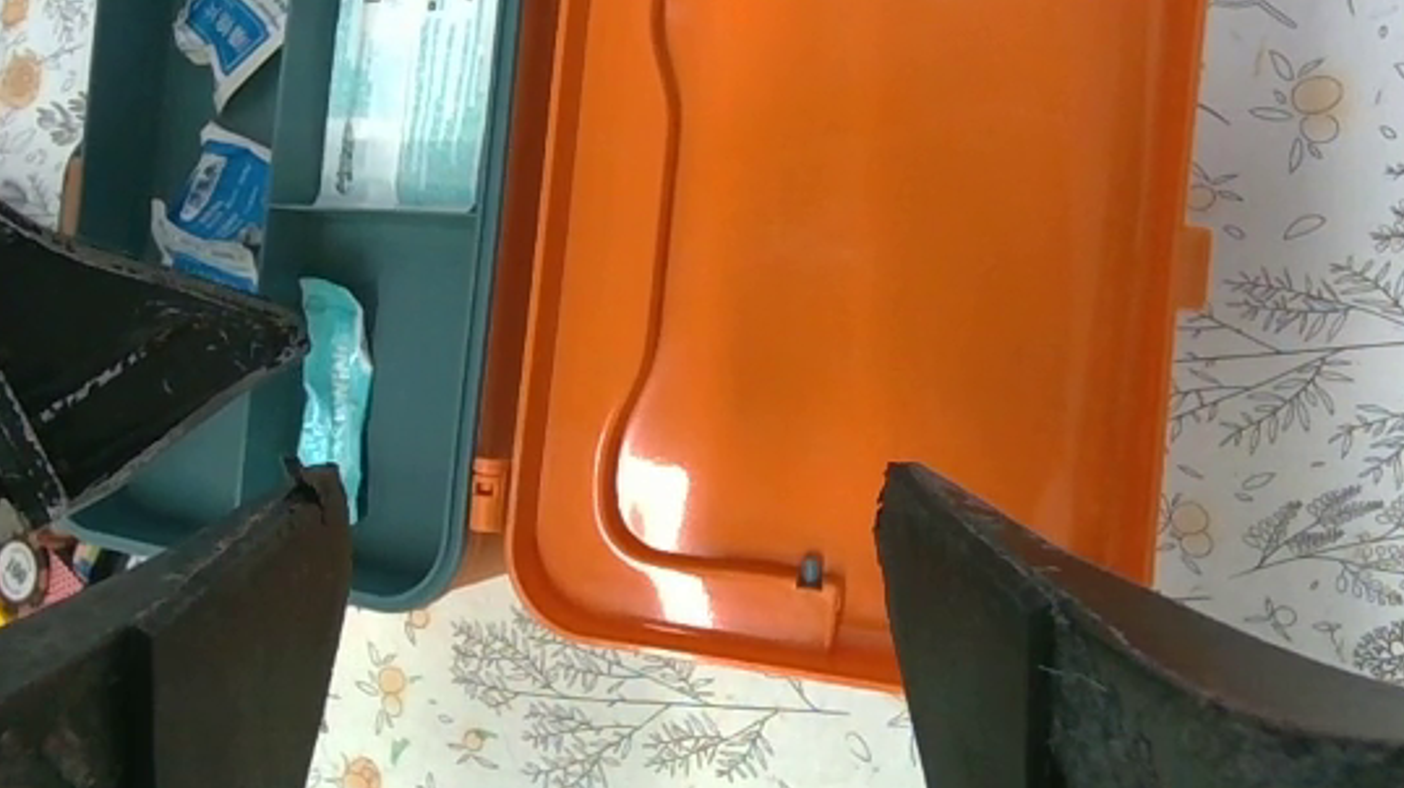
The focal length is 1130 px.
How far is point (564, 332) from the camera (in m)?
0.305
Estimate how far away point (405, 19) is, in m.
0.331
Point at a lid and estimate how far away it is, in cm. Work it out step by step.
Location: (872, 257)
Edge pixels: (540, 204), (1205, 267)
Size in pixels = √((1205 - 540)² + (267 - 204)²) = 668 px
Real size ≈ 16.2 cm
Depth = focal length × real size / size in pixels = 1130 × 16.2 / 668 = 27.4 cm
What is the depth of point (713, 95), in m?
0.309
